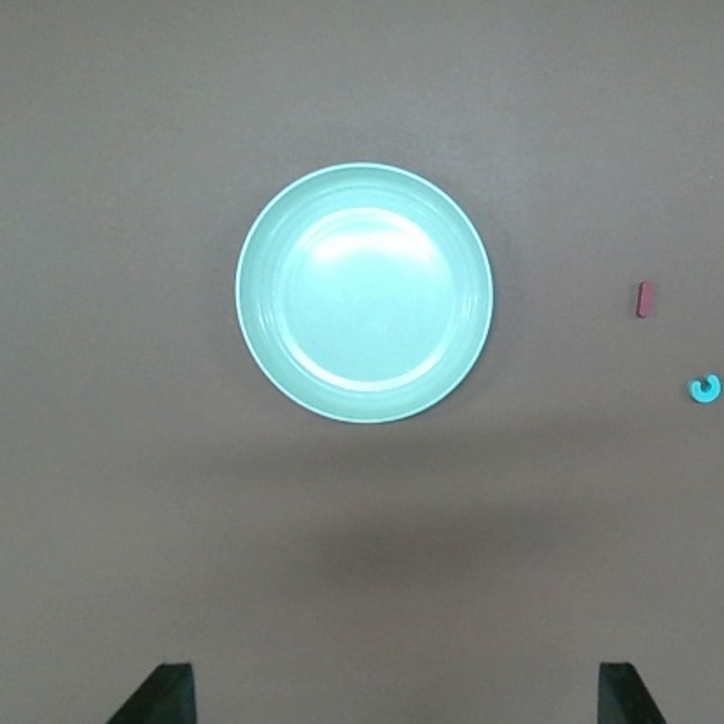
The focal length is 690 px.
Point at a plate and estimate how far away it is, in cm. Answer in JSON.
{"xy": [363, 272], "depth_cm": 54.1}
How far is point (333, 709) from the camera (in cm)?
61.6
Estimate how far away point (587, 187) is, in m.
0.541
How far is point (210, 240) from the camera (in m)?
0.538
